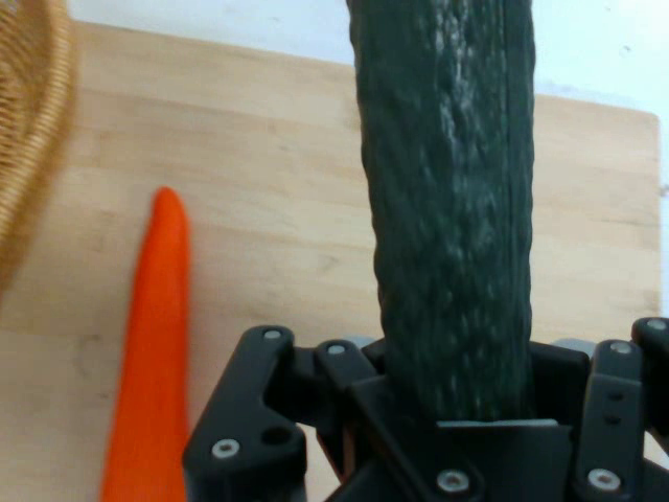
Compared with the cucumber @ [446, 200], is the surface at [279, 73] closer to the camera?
no
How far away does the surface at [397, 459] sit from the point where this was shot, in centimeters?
about 10.0 centimeters
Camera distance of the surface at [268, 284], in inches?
about 13.5 inches
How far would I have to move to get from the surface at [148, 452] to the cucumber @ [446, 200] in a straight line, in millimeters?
about 232 millimeters
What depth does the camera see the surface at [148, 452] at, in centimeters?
about 29.6 centimeters
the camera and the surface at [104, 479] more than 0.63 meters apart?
no
